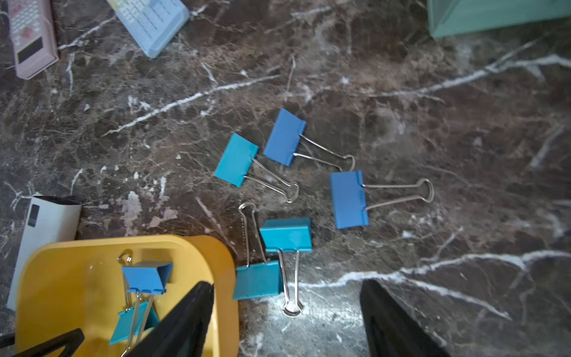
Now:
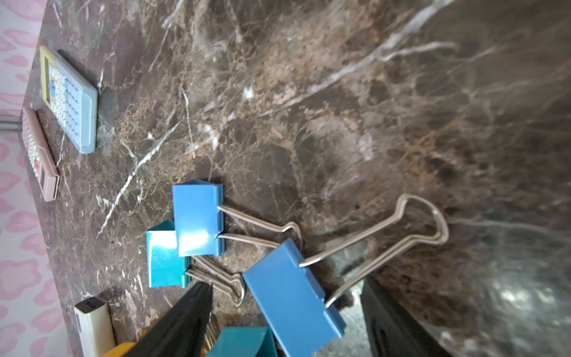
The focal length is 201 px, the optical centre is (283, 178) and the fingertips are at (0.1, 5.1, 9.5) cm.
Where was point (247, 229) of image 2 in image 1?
[314, 154]
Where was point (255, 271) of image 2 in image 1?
[334, 176]
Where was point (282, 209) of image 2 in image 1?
[345, 147]
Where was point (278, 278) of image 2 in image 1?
[345, 185]
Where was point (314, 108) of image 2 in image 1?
[381, 102]
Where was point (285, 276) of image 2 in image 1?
[349, 186]
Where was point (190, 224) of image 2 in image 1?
[280, 137]
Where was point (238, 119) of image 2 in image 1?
[332, 91]
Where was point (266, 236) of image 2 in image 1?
[327, 160]
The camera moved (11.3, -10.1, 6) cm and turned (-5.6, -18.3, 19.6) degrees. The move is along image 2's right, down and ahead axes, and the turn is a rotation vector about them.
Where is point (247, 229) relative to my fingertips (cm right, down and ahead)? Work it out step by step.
Match in image 1: (314, 154)
Lens distortion: small
Without the rotation = (314, 154) rotated by (5.6, 18.3, -19.6) degrees = (370, 108)
Disparity in x = 370 − 247 = 123 px
Pixels from centre = 370 − 283 = 87 px
Depth = (focal length × move right − pixels from centre × move ahead) ÷ disparity = (201 × 11.3 − 87 × 6) ÷ 123 = (2271.3 − 522) ÷ 123 = 1749.3 ÷ 123 = 14.2 cm
Right of the camera ≈ -2.5 cm
Down from the camera ≈ 3.3 cm
Offset = (right, down, depth) − fingertips = (-2.5, 3.3, 14.2) − (0.1, 5.1, 9.5) = (-2.6, -1.8, 4.7) cm
If I closed now, would that point be between the fingertips? no
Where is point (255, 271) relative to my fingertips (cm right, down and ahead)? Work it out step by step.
Match in image 1: (334, 176)
Lens distortion: small
Without the rotation = (334, 176) rotated by (5.6, 18.3, -19.6) degrees = (403, 123)
Disparity in x = 403 − 255 = 148 px
Pixels from centre = 403 − 283 = 120 px
Depth = (focal length × move right − pixels from centre × move ahead) ÷ disparity = (201 × 11.3 − 120 × 6) ÷ 148 = (2271.3 − 720) ÷ 148 = 1551.3 ÷ 148 = 10.5 cm
Right of the camera ≈ -1.5 cm
Down from the camera ≈ 4.5 cm
Offset = (right, down, depth) − fingertips = (-1.5, 4.5, 10.5) − (0.1, 5.1, 9.5) = (-1.6, -0.6, 1.0) cm
If I closed now, would that point be between the fingertips? maybe
